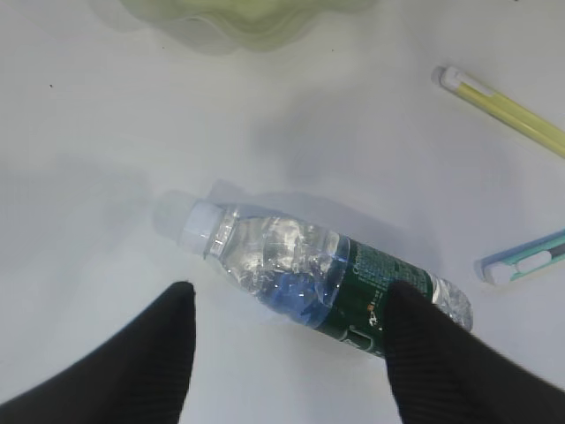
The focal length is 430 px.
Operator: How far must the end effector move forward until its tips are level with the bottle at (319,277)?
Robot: 113 millimeters.
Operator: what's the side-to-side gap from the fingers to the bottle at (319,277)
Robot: 18 millimeters to the right.
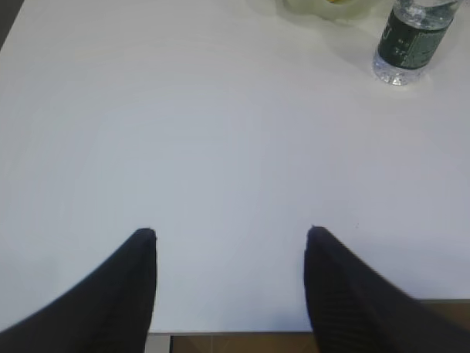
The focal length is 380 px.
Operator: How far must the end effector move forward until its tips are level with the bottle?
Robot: 277 millimeters.
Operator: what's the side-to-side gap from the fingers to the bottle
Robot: 182 millimeters to the right.
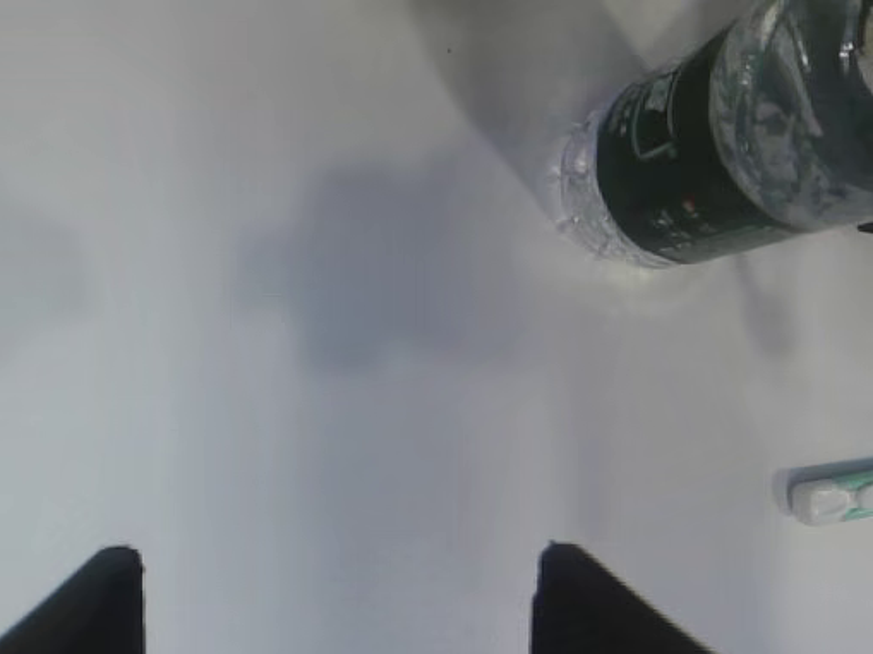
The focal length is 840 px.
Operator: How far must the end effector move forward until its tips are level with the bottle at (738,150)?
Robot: 107 millimeters.
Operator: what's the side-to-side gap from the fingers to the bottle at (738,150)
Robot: 95 millimeters to the right.
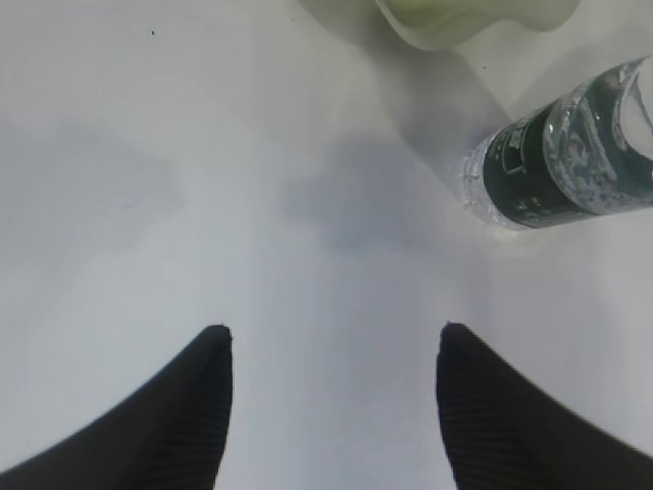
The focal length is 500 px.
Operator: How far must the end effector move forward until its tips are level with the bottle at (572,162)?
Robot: 91 millimeters.
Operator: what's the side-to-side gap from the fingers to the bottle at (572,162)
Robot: 92 millimeters to the right.
